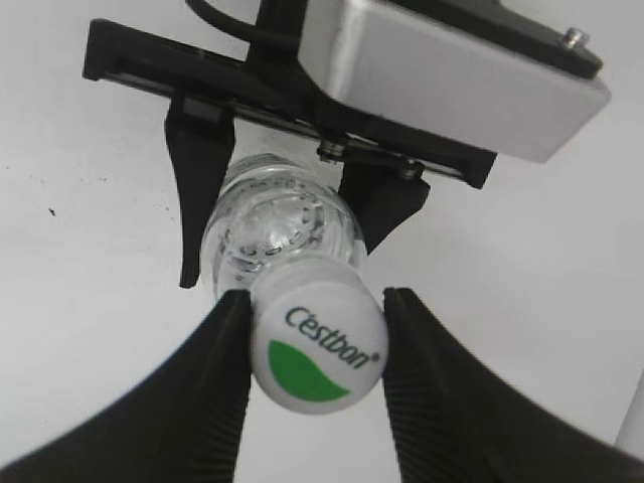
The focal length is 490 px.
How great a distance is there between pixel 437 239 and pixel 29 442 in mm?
248

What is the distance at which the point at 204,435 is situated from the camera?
7.6 cm

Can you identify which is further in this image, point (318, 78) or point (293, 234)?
point (293, 234)

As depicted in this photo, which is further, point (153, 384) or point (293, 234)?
point (293, 234)

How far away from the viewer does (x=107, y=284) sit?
0.258m

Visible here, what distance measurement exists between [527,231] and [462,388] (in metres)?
0.251

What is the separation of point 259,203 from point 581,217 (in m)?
0.241

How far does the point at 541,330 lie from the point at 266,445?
18.7cm

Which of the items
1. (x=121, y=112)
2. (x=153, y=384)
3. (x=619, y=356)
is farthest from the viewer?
(x=619, y=356)

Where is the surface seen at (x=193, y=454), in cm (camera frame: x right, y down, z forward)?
(-1.8, 3.2, 6.9)

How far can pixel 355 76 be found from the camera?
0.095 meters

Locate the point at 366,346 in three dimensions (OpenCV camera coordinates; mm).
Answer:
(9, 26, 103)

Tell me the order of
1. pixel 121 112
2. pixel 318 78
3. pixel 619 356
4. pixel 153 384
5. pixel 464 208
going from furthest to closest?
pixel 619 356, pixel 464 208, pixel 121 112, pixel 318 78, pixel 153 384

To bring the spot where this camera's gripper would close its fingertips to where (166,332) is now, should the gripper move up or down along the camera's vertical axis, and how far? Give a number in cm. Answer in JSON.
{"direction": "down", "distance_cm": 3.4}

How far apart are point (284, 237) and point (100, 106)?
15.0 cm

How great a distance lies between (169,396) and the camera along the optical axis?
0.248 feet

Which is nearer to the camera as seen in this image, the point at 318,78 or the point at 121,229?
the point at 318,78

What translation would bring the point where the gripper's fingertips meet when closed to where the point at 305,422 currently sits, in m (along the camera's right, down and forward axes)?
(-0.010, 0.094, 0.176)

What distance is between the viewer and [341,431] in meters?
0.303

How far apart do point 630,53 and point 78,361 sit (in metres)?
0.356

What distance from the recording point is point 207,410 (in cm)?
7.8

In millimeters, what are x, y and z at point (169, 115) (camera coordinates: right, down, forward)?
(-49, -34, 156)

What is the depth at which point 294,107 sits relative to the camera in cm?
14.6

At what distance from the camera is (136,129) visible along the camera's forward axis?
0.248 metres

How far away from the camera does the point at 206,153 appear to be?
6.04 inches

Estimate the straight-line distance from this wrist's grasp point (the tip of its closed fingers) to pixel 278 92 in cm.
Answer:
7.0

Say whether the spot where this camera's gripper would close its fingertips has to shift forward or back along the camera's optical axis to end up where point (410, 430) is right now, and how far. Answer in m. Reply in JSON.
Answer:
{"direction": "back", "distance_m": 0.026}
